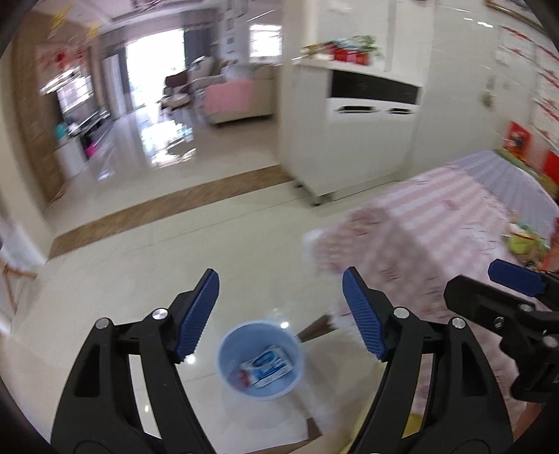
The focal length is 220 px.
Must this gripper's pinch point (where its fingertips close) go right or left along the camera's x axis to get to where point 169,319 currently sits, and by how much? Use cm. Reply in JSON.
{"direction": "left", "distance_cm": 4.1}

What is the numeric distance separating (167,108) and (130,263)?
2.447 m

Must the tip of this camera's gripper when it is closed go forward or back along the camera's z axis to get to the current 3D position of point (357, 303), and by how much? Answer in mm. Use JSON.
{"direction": "back", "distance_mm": 42}

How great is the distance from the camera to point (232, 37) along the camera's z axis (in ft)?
9.761

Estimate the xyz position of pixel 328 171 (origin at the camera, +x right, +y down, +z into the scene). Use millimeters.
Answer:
(277, -246, 1198)

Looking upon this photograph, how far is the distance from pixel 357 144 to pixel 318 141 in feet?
0.817

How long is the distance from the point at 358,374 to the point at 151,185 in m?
1.779

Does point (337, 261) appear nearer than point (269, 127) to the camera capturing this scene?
Yes

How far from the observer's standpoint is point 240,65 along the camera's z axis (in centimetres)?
270.3

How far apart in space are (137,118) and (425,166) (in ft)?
14.928

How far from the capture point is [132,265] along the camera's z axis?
91.8 cm

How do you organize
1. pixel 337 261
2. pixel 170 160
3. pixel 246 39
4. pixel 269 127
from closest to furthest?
pixel 337 261
pixel 170 160
pixel 269 127
pixel 246 39

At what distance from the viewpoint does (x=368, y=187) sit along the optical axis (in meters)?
1.460

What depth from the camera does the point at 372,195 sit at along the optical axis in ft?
4.654

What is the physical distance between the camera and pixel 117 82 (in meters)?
2.954

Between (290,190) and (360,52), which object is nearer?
(360,52)

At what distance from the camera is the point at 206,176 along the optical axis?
1.569m

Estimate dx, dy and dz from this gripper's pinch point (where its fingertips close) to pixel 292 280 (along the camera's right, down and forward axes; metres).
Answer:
(0.056, 0.257, 0.799)

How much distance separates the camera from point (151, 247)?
3.360 ft

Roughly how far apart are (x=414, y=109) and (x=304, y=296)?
1.406m

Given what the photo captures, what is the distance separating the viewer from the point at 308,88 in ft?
3.216

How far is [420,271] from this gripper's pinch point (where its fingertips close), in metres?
0.160

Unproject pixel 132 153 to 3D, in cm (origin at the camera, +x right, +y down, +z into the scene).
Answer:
(-169.7, -70.1, 197.3)

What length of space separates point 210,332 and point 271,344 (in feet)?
0.892

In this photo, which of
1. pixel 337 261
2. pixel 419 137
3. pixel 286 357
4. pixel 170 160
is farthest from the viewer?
pixel 170 160

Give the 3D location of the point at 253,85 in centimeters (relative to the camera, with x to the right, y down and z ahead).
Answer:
(-31.9, -151.5, 218.3)

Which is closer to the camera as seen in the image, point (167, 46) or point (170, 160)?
point (170, 160)
